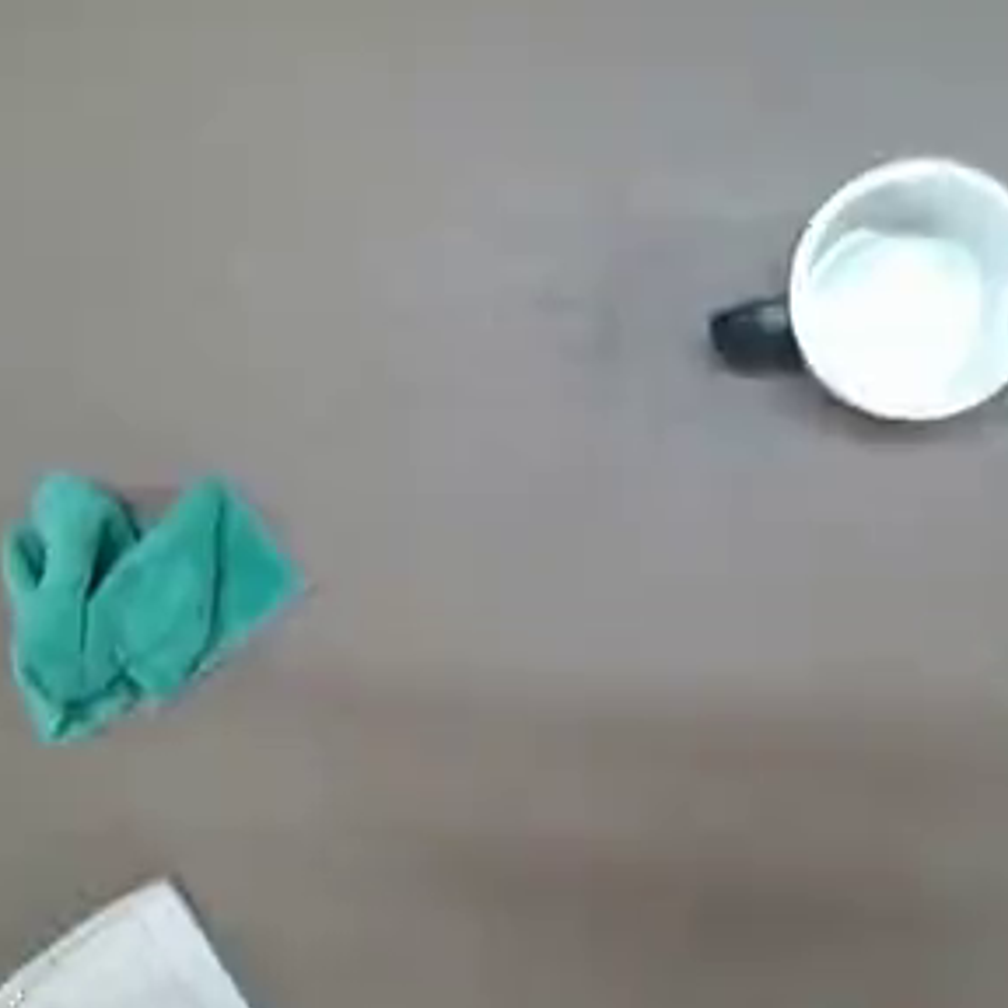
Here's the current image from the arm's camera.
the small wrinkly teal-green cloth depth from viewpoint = 612 millimetres
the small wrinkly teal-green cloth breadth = 120 millimetres
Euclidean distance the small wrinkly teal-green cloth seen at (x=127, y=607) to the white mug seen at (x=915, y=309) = 370 millimetres
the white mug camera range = 575 millimetres
